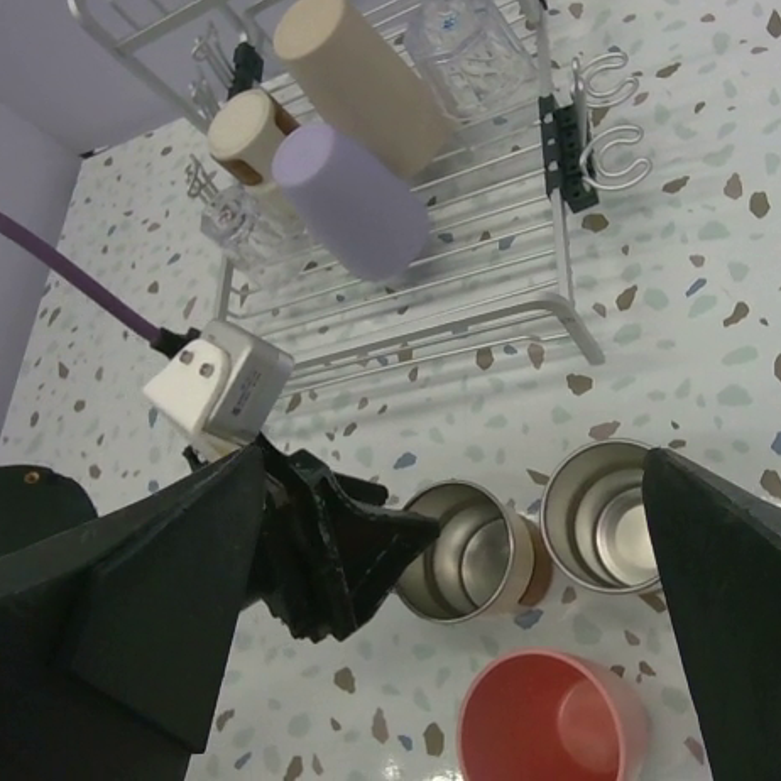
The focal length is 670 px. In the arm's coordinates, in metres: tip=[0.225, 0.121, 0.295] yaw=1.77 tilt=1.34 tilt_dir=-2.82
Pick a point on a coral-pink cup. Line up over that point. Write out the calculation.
Coral-pink cup: at (543, 714)
Where the gripper would land: (683, 604)
Error right in the image: about -0.076 m
Error up in the image: about -0.056 m
Image right, in the arm's axes = (cos(yaw), sin(yaw)) = (cos(1.77), sin(1.77)) = (-0.198, 0.980)
Image up, in the arm's axes = (-sin(yaw), cos(yaw)) = (-0.980, -0.198)
Move = error right * image right + error up * image up = -0.076 * (-0.198, 0.980) + (-0.056) * (-0.980, -0.198) = (0.070, -0.063) m
Goal = tip + move = (0.225, 0.121) + (0.070, -0.063) = (0.295, 0.058) m
Length of the move = sqrt(0.070^2 + (-0.063)^2) = 0.094 m
Already lined up (within 0.02 m)? 0.094 >= 0.02, so no
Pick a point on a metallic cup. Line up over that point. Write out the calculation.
Metallic cup: at (597, 536)
Where the gripper would land: (683, 604)
Error right in the image: about -0.043 m
Error up in the image: about 0.042 m
Image right, in the arm's axes = (cos(yaw), sin(yaw)) = (cos(1.77), sin(1.77)) = (-0.198, 0.980)
Image up, in the arm's axes = (-sin(yaw), cos(yaw)) = (-0.980, -0.198)
Move = error right * image right + error up * image up = -0.043 * (-0.198, 0.980) + 0.042 * (-0.980, -0.198) = (-0.033, -0.050) m
Goal = tip + move = (0.225, 0.121) + (-0.033, -0.050) = (0.192, 0.071) m
Length of the move = sqrt((-0.033)^2 + (-0.050)^2) = 0.060 m
Already lined up (within 0.02 m)? 0.060 >= 0.02, so no
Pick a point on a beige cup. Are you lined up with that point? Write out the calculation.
Beige cup: at (352, 75)
Where the gripper would land: (683, 604)
Error right in the image: about -0.146 m
Error up in the image: about 0.340 m
Image right, in the arm's axes = (cos(yaw), sin(yaw)) = (cos(1.77), sin(1.77)) = (-0.198, 0.980)
Image up, in the arm's axes = (-sin(yaw), cos(yaw)) = (-0.980, -0.198)
Move = error right * image right + error up * image up = -0.146 * (-0.198, 0.980) + 0.340 * (-0.980, -0.198) = (-0.304, -0.210) m
Goal = tip + move = (0.225, 0.121) + (-0.304, -0.210) = (-0.079, -0.089) m
Length of the move = sqrt((-0.304)^2 + (-0.210)^2) = 0.369 m
Lined up (within 0.02 m)? 0.369 >= 0.02, so no
